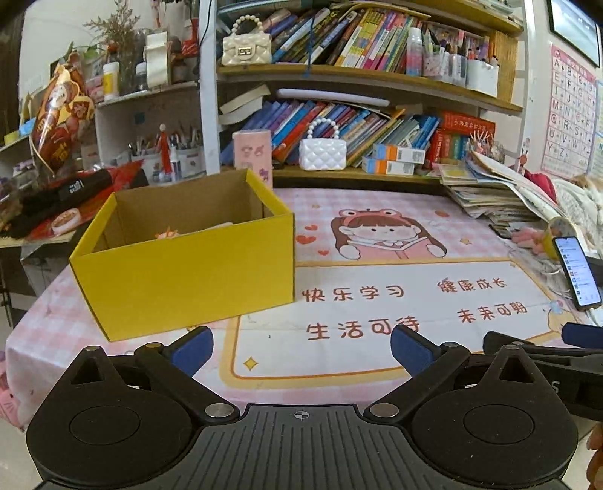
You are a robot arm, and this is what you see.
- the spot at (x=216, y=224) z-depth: 46.1cm
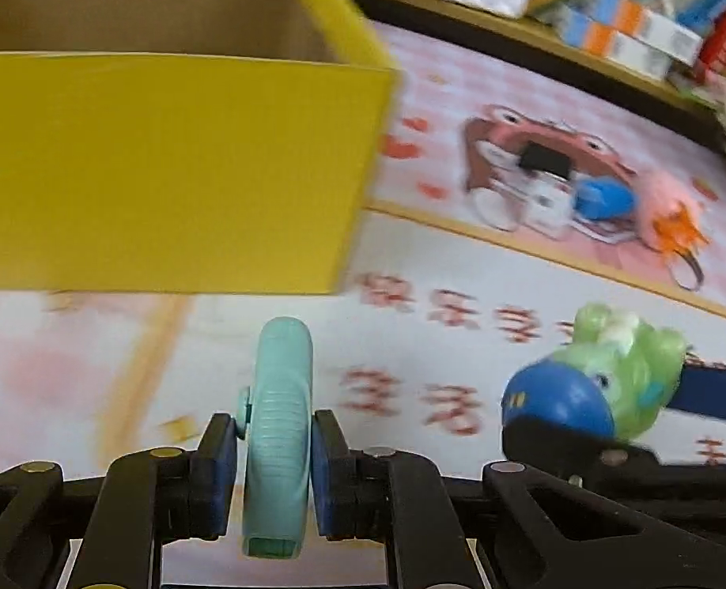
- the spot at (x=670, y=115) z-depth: 64.7cm
